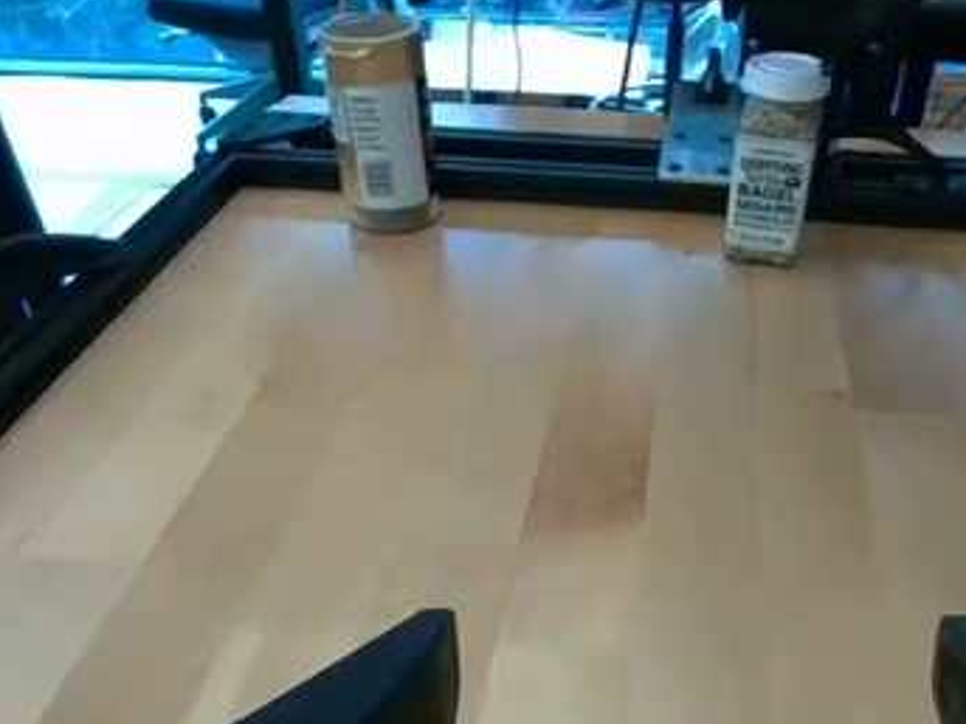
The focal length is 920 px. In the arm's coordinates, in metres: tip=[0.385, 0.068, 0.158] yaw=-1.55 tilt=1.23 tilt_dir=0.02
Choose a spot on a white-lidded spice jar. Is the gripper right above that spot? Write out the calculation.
White-lidded spice jar: at (787, 83)
Spot straight below the gripper: below the image
Gap right in the image ≈ 0.093 m
Gap up in the image ≈ 0.430 m
Image right, in the arm's axes = (cos(yaw), sin(yaw)) = (cos(-1.55), sin(-1.55)) = (0.021, -1.000)
Image up, in the arm's axes = (-sin(yaw), cos(yaw)) = (1.000, 0.021)
Move = gap right · image right + gap up · image up = 0.093 · (0.021, -1.000) + 0.430 · (1.000, 0.021) = (0.432, -0.084) m
Goal = tip + move = (0.385, 0.068) + (0.432, -0.084) = (0.817, -0.016) m
Distance to move = √(0.432² + (-0.084)²) = 0.440 m
Lined up (within 0.02 m)? 0.440 ≥ 0.02, so no
